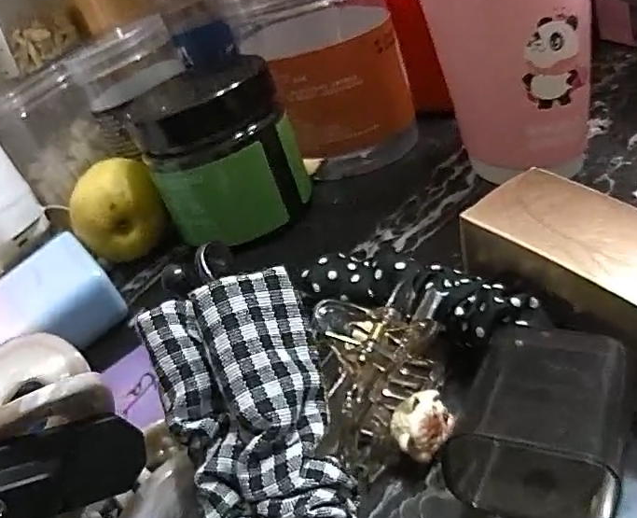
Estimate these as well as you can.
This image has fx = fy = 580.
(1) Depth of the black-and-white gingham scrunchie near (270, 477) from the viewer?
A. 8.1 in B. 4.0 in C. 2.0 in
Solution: B.
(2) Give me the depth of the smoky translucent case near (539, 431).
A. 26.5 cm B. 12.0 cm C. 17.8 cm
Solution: B.
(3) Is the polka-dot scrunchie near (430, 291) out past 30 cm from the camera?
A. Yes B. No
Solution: B.
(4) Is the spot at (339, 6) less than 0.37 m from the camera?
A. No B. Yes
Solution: B.
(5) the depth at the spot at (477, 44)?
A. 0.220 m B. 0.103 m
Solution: A.
